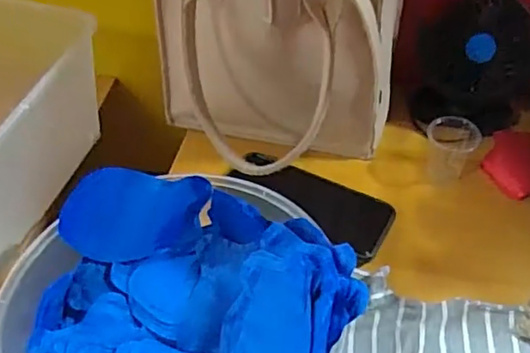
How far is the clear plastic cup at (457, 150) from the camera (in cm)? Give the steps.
Endpoints: (453, 115), (453, 182)
Real span ≈ 6.6 cm
Span in pixels = 182 - 115 = 67 px
Focal length ≈ 570 px
Distance from the camera = focal length × real span / span in pixels = 570 × 6.6 / 67 = 56.1 cm
